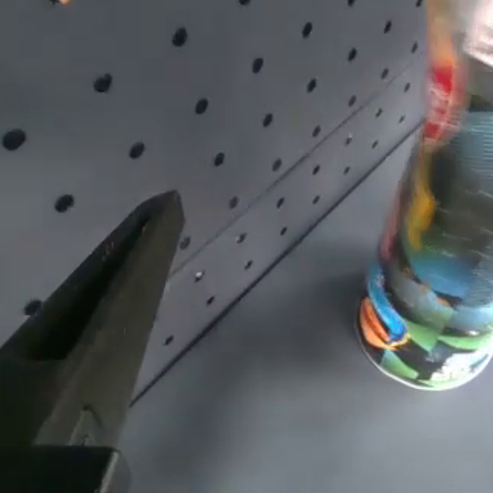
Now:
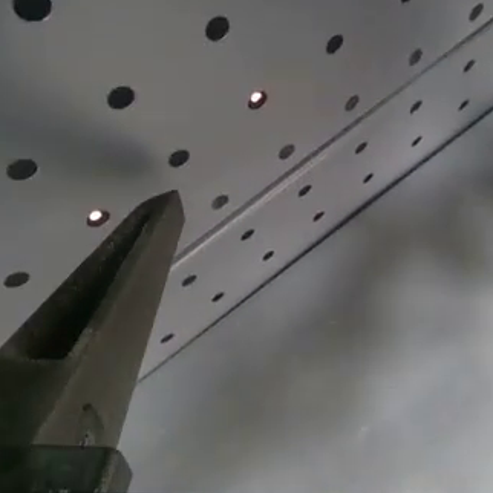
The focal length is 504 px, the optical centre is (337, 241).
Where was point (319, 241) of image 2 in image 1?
[174, 366]
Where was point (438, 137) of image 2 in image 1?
[267, 258]
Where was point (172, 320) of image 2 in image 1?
hidden
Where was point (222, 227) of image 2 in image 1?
hidden
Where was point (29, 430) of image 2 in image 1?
on the gripper
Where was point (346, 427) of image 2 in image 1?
out of view
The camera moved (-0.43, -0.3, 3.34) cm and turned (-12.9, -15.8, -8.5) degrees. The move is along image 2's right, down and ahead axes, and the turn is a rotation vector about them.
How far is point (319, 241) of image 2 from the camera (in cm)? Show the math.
In image 1: (174, 366)
Lens distortion: small
Without the rotation = (174, 366) rotated by (12.9, 15.8, 8.5) degrees = (313, 233)
Shift in y = 233 - 241 = -8 px, too small to triangulate
Estimated depth ≈ 20.9 cm
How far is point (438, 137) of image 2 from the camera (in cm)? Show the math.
In image 1: (267, 258)
Lens distortion: small
Without the rotation = (267, 258) rotated by (12.9, 15.8, 8.5) degrees = (414, 143)
Shift in x = 414 - 438 = -24 px
Pixels from centre = 414 - 337 = 77 px
Depth = (focal length · move right - pixels from centre · move ahead) / shift = (504 · (-0.43) - 77 · 3.34) / (-24) = (-216.72 - 257.18) / (-24) = -473.9 / (-24) = 19.7 cm
